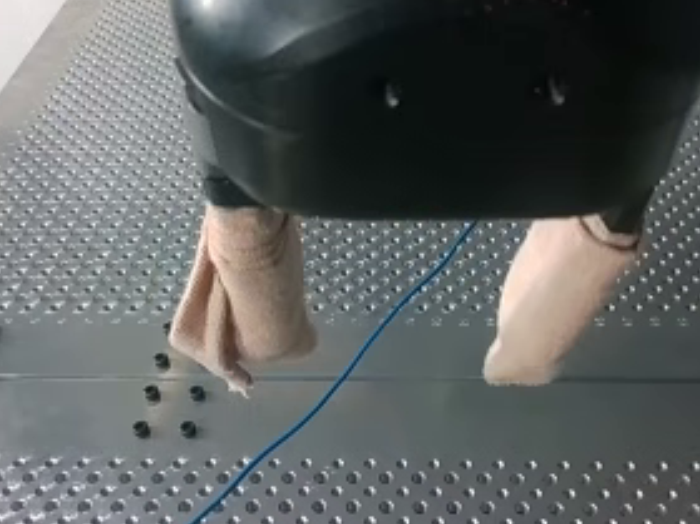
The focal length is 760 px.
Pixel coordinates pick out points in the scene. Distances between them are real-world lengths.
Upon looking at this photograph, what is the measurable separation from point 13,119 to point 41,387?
15.28 inches

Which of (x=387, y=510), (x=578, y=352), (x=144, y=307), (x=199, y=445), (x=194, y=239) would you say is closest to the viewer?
(x=387, y=510)

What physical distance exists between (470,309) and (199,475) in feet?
0.77

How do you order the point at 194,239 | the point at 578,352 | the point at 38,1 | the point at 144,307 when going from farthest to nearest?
the point at 38,1 > the point at 194,239 > the point at 144,307 > the point at 578,352

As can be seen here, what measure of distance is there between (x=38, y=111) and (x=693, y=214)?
657 millimetres

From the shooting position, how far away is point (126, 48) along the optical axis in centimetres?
92.2

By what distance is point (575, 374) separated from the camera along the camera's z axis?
529mm

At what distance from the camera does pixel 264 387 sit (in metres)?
0.53

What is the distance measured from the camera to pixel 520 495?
45.8cm

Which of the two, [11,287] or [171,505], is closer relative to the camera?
[171,505]

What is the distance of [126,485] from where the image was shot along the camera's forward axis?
0.47 m

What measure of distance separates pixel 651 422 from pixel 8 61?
159.3 centimetres

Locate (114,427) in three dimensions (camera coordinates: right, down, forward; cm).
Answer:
(-15.6, 11.0, 50.4)

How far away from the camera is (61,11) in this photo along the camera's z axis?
3.318 ft

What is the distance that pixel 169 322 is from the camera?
22.62 inches

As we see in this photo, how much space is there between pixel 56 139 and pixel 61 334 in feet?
0.93

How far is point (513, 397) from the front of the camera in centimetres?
51.4

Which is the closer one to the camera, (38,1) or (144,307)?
(144,307)

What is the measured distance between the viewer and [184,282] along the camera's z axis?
611 millimetres

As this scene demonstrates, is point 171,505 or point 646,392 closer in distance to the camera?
point 171,505

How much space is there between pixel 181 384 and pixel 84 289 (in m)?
0.14

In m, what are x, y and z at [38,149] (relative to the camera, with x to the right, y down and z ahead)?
(-0.306, -0.111, 0.763)

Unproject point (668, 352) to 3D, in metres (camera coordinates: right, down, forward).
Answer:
(0.228, 0.065, 0.542)
